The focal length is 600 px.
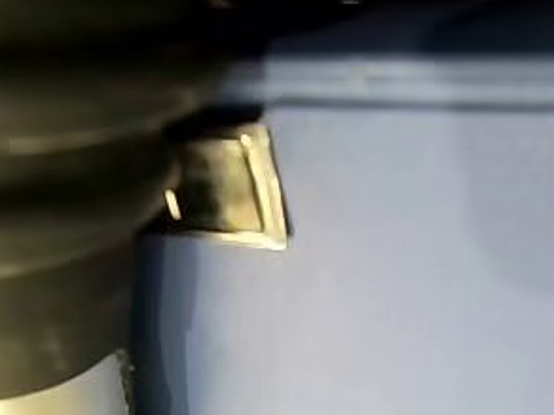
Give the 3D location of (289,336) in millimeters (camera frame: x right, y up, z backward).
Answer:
(1, -16, -74)

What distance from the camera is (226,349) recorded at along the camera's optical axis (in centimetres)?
8.2

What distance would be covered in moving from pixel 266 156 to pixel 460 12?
0.032 meters

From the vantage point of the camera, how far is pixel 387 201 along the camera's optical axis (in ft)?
0.239

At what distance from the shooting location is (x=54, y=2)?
65mm

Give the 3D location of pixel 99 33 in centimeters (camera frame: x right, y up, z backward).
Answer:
(-1.9, 1.9, -7.0)

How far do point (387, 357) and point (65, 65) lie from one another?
0.049 m

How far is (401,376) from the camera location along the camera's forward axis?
7.3 centimetres

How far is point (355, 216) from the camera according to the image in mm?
73

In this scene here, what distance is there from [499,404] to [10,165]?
6.6 cm

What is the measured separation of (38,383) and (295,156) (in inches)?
1.88

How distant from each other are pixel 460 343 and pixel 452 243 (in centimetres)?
1.3

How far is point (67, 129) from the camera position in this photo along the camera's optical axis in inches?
2.74

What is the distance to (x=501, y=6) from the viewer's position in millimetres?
84

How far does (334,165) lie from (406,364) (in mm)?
26

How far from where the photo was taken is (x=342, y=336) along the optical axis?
0.235 feet

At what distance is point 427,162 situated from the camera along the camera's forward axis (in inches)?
2.85

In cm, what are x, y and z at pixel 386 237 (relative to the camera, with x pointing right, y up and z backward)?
(1.3, -0.4, -7.2)
